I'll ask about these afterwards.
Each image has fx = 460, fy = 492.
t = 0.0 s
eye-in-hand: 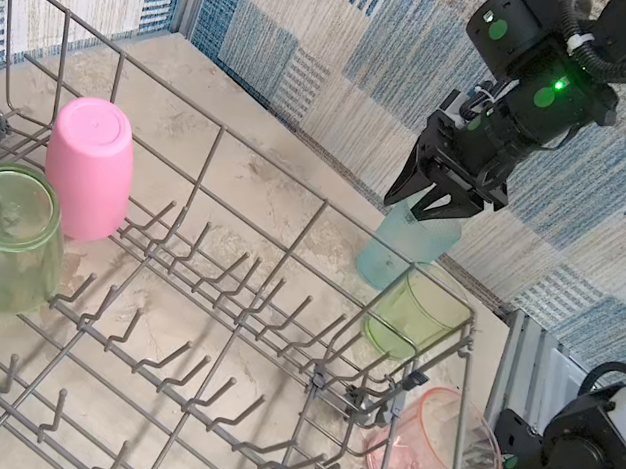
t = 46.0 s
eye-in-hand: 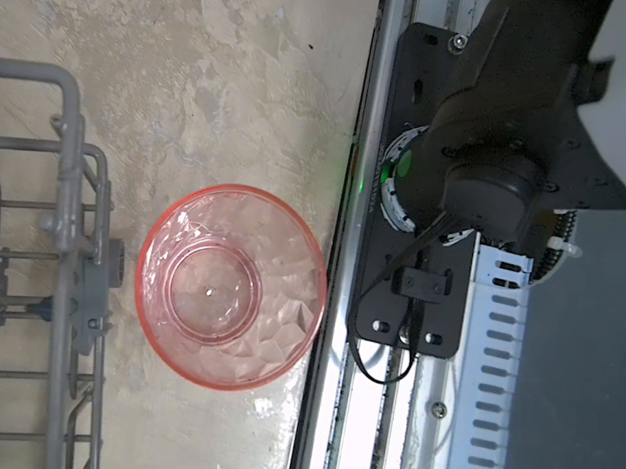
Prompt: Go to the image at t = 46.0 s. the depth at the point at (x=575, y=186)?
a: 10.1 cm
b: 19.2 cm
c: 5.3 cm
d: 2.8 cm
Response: b

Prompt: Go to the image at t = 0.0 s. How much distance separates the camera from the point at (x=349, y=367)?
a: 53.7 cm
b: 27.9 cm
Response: a

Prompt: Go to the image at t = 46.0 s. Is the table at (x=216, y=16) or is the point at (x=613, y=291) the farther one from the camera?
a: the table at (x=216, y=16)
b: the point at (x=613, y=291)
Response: b

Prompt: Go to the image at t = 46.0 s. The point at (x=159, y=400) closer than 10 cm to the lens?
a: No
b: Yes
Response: a

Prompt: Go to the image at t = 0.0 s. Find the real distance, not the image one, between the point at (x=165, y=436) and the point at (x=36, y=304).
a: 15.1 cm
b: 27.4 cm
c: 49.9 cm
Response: a

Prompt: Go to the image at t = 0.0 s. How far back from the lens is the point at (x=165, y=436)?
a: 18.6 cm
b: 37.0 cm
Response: b

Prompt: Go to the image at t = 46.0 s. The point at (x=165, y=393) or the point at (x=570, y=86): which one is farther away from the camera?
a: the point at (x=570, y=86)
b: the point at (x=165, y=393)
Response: b

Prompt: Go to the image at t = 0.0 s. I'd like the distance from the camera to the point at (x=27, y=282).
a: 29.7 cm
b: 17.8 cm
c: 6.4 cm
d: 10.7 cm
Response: a

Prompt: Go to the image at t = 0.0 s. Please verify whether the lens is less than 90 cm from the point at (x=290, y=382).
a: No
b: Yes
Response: b

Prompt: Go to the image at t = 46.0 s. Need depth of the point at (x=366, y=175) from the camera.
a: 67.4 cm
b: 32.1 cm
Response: b

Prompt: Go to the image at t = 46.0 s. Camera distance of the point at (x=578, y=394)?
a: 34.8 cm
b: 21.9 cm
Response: a

